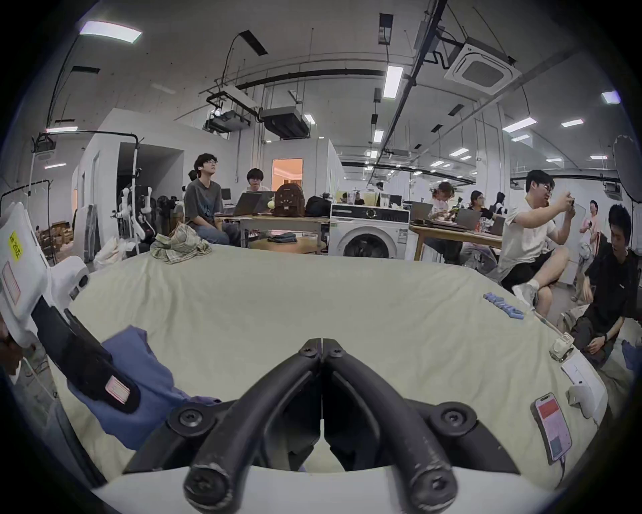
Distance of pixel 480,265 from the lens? 189.2 centimeters
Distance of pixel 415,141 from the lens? 658.6 centimeters
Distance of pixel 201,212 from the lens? 161.0 centimeters
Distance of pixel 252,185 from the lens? 220.4 centimeters
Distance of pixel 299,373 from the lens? 7.2 centimeters
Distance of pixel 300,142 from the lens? 565.9 centimeters
